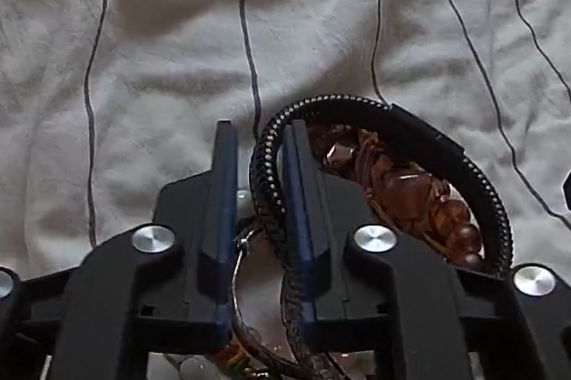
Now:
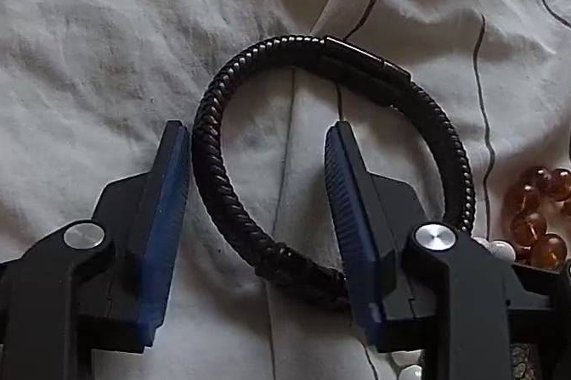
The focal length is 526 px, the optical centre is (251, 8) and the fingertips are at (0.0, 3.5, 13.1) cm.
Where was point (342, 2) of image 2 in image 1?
out of view
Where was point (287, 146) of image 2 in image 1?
[33, 121]
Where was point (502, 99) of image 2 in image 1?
[275, 43]
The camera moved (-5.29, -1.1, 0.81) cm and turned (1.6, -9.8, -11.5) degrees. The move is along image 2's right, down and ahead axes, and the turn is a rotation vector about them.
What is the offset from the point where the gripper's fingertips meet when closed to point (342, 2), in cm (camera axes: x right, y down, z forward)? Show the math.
In image 1: out of view, so can't triangulate
Depth by eye ≈ 15.0 cm
Right of the camera = (x - centre x) · depth / focal length = (342 - 251) · 15.0 / 526 = 2.6 cm
Down from the camera = (y - centre y) · depth / focal length = (2 - 8) · 15.0 / 526 = -0.2 cm
Offset = (right, down, depth) - fingertips = (2.6, -0.2, 15.0) - (0.0, 3.5, 13.1) = (2.6, -3.7, 1.9) cm
Would closing now pinch that exact spot? no
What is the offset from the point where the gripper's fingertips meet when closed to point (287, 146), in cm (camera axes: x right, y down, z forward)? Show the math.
In image 1: (33, 121)
Lens distortion: too large to triangulate
Depth by eye ≈ 13.0 cm
Right of the camera = (x - centre x) · depth / focal length = (287 - 251) · 13.0 / 526 = 0.9 cm
Down from the camera = (y - centre y) · depth / focal length = (146 - 8) · 13.0 / 526 = 3.4 cm
Offset = (right, down, depth) - fingertips = (0.9, 3.4, 13.0) - (0.0, 3.5, 13.1) = (0.9, -0.1, -0.1) cm
Would closing now pinch that exact spot? yes
